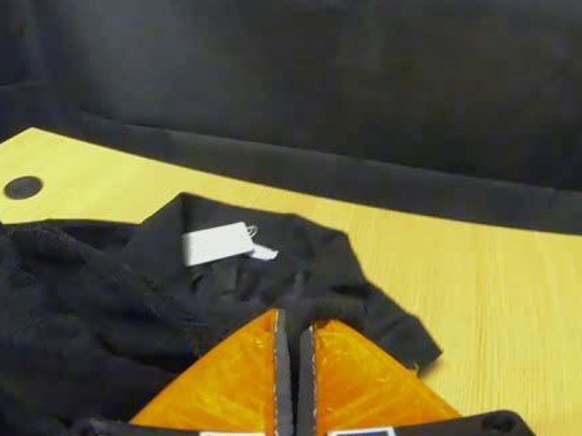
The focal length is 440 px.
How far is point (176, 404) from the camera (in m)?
0.086
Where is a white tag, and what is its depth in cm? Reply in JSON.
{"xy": [224, 242], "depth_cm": 38.4}
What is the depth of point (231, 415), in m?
0.083
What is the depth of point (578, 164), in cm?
55.1
